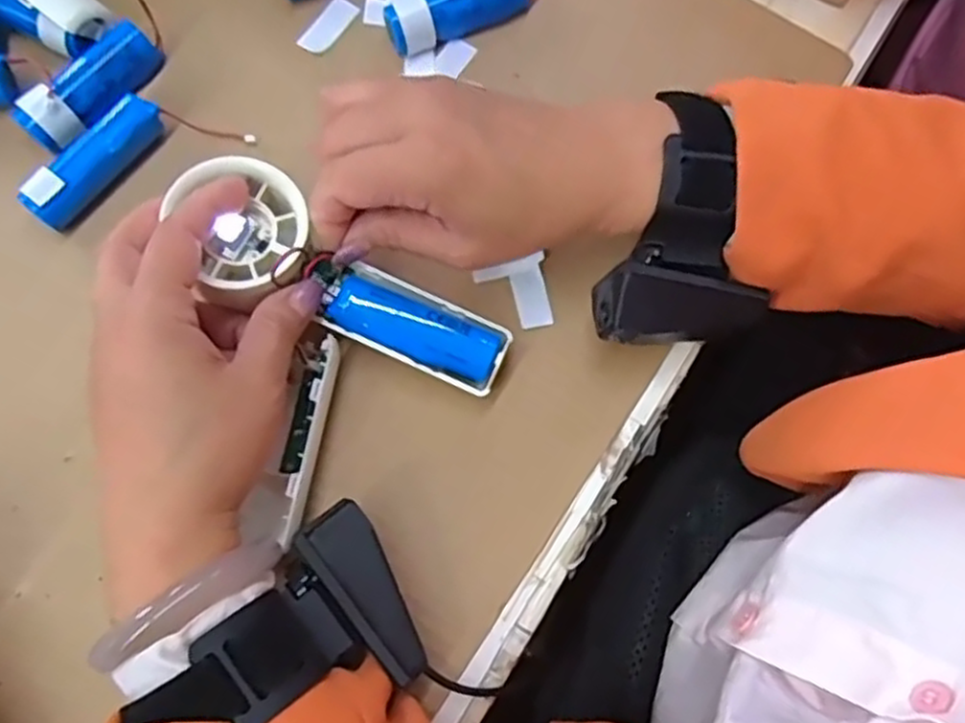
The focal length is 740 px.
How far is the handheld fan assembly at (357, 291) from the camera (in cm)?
31.6
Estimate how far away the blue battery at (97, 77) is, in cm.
35.9
